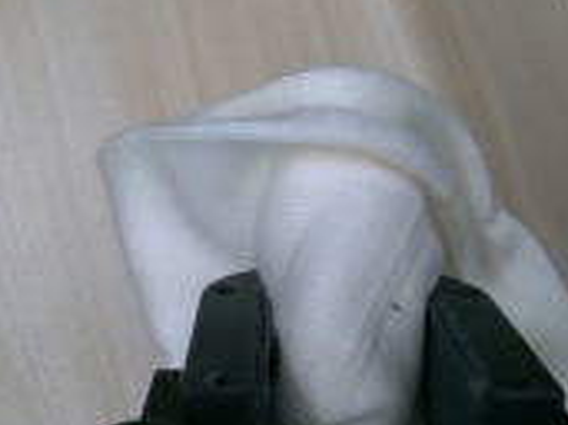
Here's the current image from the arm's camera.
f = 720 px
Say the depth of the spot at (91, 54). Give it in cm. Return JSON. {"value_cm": 21.7}
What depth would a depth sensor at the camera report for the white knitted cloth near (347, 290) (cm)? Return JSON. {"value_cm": 9.2}
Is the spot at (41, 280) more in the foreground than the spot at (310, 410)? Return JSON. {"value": false}
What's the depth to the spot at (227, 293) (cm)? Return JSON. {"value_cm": 9.5}
